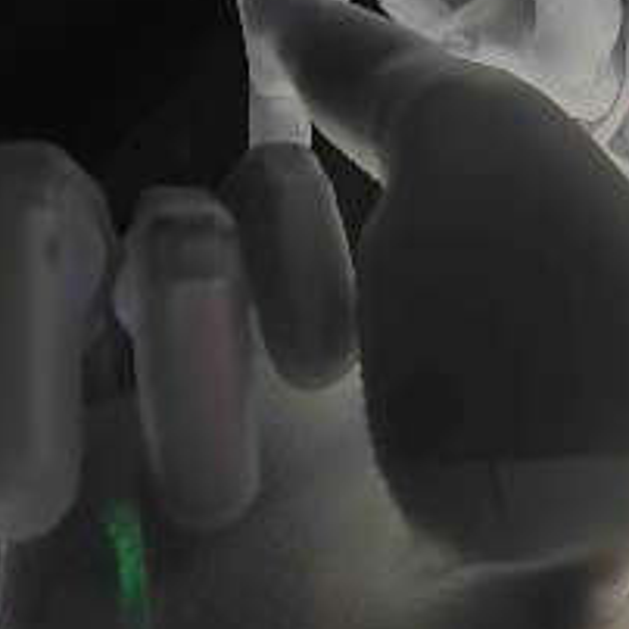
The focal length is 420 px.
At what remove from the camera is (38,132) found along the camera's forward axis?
1.567 ft

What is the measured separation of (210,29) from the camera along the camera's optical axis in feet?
1.94

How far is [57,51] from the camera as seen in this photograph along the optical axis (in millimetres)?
437

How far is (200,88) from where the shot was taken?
25.13 inches

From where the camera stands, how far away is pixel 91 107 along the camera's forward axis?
513 mm

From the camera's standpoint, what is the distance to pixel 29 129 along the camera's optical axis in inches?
18.29

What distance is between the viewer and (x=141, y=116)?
58.4 centimetres

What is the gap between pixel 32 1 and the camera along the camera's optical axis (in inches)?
14.88

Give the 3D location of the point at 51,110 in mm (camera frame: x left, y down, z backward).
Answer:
(360, -192, -472)

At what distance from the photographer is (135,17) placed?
49.0 cm
